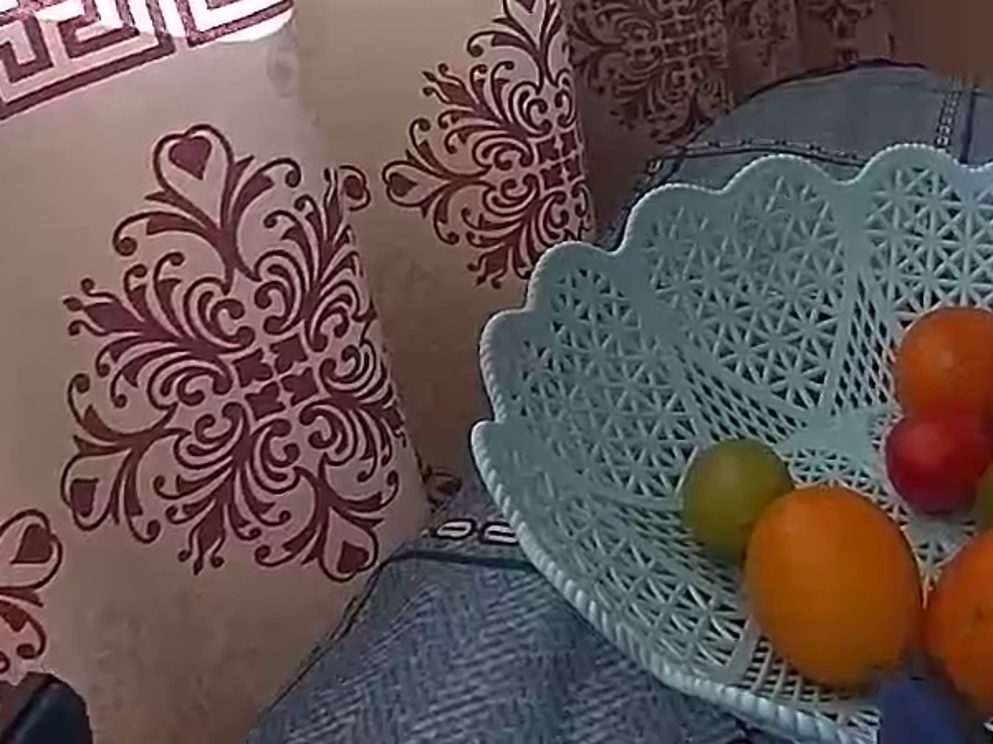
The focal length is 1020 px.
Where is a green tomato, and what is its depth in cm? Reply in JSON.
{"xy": [730, 480], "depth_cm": 22.5}
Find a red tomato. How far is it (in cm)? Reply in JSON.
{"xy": [942, 450], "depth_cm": 22.3}
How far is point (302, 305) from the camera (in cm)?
27.6
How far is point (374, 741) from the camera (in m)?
0.213
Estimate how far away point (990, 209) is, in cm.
27.3
